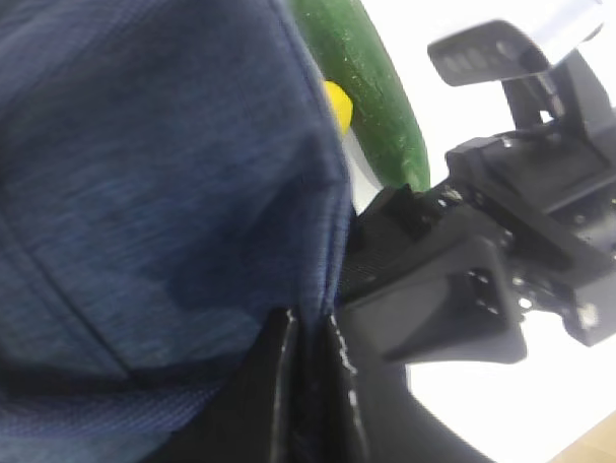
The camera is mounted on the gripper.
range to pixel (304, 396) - 10.3 centimeters
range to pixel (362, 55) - 29.3 centimeters
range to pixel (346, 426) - 7.4 centimeters
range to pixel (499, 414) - 40.4 centimeters
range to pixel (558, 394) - 42.6 centimeters
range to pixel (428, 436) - 7.0 centimeters
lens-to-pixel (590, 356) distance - 43.9 centimeters
